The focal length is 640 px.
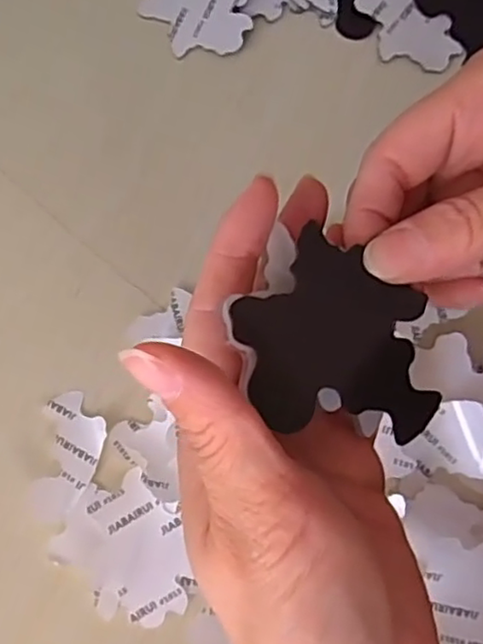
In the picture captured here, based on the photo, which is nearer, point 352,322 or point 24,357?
point 352,322

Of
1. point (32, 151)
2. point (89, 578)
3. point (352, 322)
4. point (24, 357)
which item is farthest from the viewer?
point (32, 151)

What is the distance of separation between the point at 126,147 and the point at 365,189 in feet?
0.572

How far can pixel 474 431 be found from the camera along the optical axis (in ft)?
0.941

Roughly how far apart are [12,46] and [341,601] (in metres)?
0.328

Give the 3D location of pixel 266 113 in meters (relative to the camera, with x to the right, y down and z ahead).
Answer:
(0.011, -0.109, 0.350)

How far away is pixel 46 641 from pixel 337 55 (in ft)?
1.071

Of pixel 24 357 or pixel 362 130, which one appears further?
pixel 362 130

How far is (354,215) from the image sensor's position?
197 millimetres

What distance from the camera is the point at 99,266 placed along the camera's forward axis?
31.0 cm

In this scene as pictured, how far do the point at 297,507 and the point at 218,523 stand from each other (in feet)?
0.067

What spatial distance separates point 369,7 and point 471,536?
0.278m

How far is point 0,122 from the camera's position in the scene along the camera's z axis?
32.7 centimetres

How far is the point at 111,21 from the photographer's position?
35.5 centimetres

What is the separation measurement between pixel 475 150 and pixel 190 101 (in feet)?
0.607

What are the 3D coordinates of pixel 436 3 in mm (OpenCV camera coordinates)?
(101, -168, 373)

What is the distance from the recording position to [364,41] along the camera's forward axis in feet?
1.203

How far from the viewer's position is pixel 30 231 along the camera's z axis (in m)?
0.310

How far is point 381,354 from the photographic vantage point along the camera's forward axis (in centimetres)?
19.0

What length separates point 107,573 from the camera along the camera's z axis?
0.856 feet

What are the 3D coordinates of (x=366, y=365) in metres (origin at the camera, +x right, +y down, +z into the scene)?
(0.035, 0.013, 0.187)

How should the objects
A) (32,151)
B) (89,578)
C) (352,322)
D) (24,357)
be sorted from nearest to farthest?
1. (352,322)
2. (89,578)
3. (24,357)
4. (32,151)
